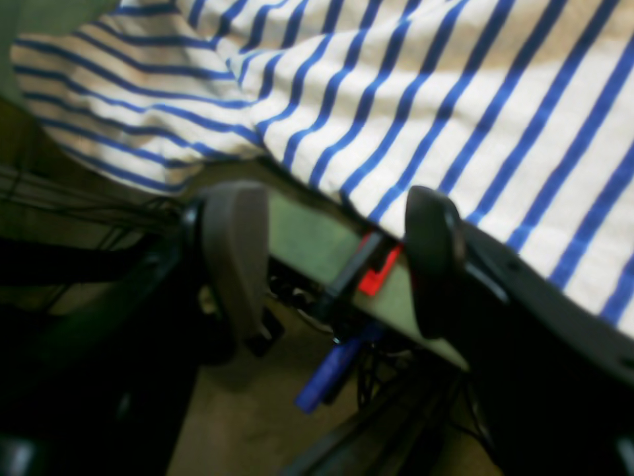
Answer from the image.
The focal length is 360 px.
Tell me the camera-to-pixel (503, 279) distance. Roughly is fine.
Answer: 3 inches
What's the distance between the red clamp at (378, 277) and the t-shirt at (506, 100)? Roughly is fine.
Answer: 4 inches
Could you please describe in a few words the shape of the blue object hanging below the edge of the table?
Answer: Long and narrow, like a rod
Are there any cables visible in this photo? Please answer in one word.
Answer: Yes
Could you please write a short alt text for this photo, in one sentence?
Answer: A striped cloth lies on a green surface beneath two dark gripper fingers.
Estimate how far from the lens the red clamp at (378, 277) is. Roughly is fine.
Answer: 6 inches
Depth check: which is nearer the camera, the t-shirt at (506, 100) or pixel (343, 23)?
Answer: The t-shirt at (506, 100)
